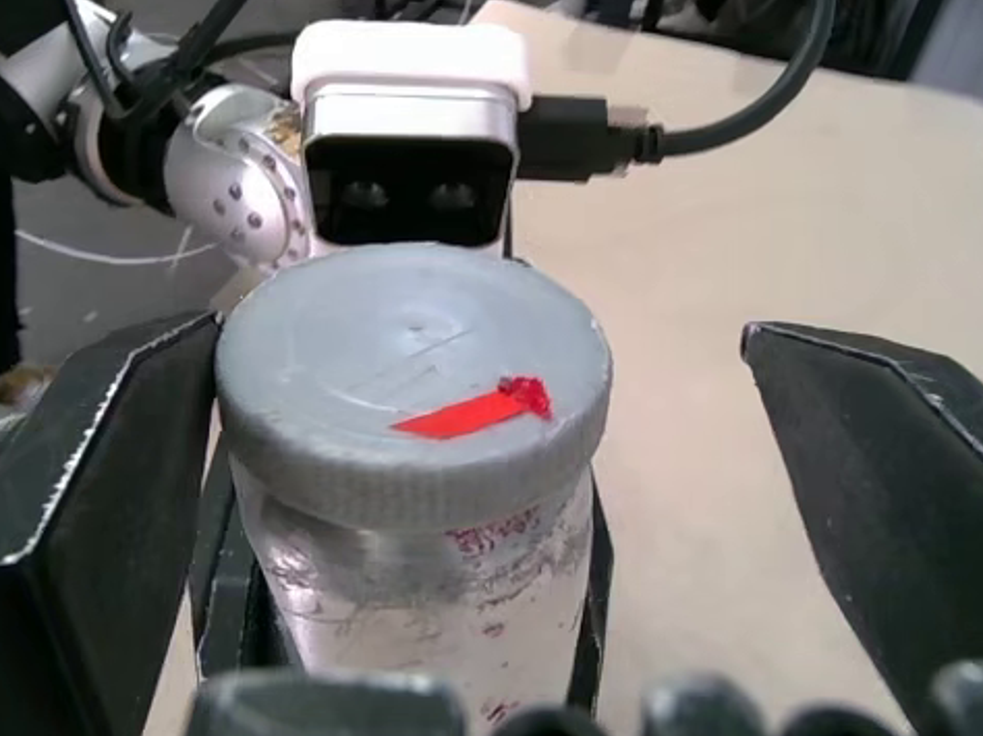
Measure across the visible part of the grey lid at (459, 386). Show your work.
True span ≈ 4.2 cm
Endpoints: (218, 386), (608, 386)
Span in pixels = 608 - 218 = 390 px
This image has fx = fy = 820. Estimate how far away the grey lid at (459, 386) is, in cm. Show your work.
Distance = focal length × true span / span in pixels = 820 × 4.2 / 390 = 8.8 cm
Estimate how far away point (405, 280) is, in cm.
10.5
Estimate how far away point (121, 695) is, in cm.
6.6
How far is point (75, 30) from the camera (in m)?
0.311
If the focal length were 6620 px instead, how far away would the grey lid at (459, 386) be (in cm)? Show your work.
Distance = focal length × true span / span in pixels = 6620 × 4.2 / 390 = 71.3 cm
